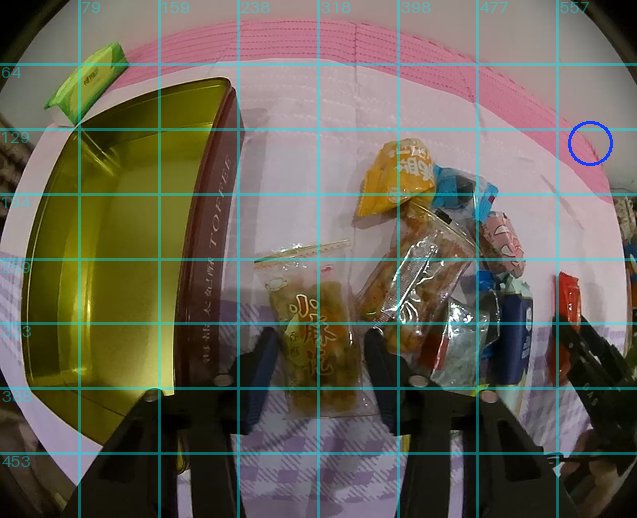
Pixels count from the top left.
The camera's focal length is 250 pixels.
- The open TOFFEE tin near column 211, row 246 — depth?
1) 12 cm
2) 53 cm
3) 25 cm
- 1
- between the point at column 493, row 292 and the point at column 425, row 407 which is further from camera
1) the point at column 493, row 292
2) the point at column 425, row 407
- 1
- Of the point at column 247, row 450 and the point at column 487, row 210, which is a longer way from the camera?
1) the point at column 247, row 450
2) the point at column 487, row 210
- 2
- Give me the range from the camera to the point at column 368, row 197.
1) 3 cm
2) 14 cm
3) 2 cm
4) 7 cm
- 2
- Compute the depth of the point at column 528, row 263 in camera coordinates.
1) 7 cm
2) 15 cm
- 2
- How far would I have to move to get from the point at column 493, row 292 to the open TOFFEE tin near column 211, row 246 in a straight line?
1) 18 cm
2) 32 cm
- 1
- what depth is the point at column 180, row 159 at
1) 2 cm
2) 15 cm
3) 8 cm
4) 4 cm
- 2
